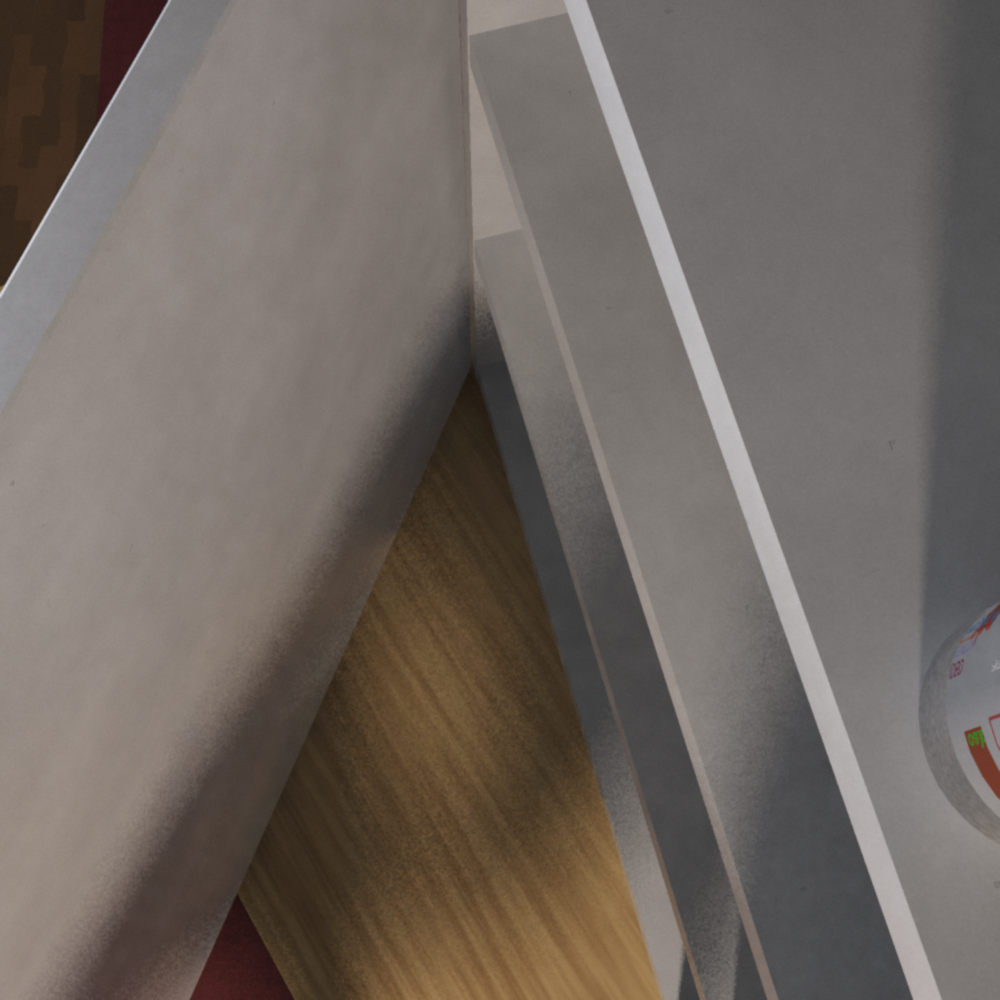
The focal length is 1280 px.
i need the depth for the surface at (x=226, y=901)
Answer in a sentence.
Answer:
I'd estimate 25.4 inches.
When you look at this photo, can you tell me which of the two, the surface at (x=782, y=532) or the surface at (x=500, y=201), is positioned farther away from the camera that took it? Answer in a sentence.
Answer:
My answer is the surface at (x=500, y=201).
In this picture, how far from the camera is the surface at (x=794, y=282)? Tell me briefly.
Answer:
Maybe 10.3 inches.
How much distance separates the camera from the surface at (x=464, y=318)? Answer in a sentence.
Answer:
It's 26.6 inches away.
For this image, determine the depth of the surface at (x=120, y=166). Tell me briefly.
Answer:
10.6 inches or so.
